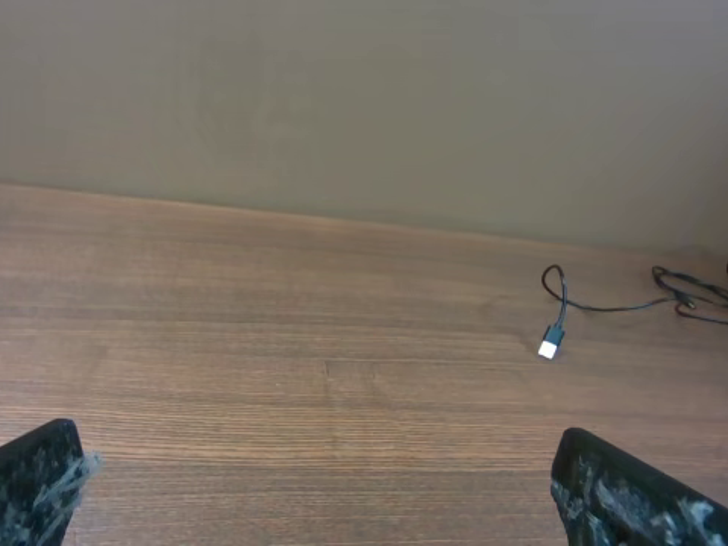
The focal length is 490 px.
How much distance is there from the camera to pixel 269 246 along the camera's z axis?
0.539 metres

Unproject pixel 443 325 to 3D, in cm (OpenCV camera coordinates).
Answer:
(7.4, 4.9, 47.2)

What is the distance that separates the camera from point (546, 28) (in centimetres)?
57.7

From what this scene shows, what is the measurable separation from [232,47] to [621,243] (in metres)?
0.604

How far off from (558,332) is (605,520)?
410 mm

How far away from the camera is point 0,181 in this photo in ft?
1.788

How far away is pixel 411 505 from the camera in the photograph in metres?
0.292

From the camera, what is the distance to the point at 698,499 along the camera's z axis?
0.225ft

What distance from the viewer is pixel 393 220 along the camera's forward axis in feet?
2.194

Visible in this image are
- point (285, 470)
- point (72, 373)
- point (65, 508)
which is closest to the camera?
point (65, 508)

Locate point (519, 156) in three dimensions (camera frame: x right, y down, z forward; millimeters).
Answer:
(199, -150, 653)

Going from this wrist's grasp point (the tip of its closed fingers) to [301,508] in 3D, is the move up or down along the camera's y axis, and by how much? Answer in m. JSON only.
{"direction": "down", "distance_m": 0.099}

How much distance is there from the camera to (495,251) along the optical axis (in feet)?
2.132

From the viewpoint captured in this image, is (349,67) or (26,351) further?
(349,67)

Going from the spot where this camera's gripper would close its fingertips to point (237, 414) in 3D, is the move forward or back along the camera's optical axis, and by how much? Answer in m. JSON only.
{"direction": "forward", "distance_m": 0.228}

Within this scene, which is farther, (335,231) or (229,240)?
(335,231)

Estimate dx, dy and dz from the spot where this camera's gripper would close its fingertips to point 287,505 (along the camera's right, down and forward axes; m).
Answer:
(-0.035, 0.097, 0.178)

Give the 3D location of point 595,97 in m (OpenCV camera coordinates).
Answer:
(0.285, -0.217, 0.630)

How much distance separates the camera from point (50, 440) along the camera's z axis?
0.262ft

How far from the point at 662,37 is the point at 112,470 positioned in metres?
0.715

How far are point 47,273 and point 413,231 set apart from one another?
1.384 ft

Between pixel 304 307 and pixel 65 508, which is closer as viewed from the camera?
pixel 65 508

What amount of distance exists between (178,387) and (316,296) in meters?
0.171

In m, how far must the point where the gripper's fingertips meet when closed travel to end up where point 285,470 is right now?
0.220

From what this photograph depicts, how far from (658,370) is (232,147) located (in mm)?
505

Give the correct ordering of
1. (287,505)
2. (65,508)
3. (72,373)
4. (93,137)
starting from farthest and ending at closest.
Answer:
(93,137) → (72,373) → (287,505) → (65,508)

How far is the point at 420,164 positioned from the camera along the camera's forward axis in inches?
25.01
